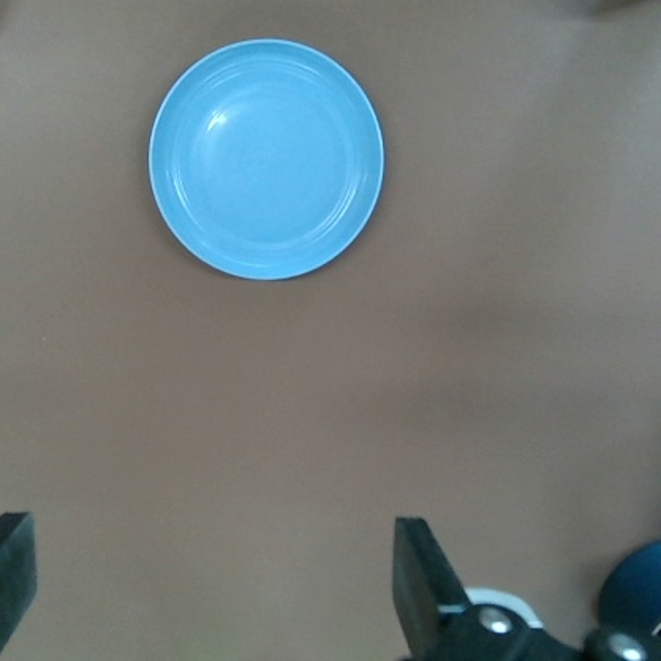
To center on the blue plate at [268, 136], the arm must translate right.
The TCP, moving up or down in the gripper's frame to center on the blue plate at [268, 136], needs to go 7 in up.
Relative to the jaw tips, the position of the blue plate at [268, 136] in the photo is higher.
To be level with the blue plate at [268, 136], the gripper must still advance 15 in.
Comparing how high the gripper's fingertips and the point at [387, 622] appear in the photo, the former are higher.
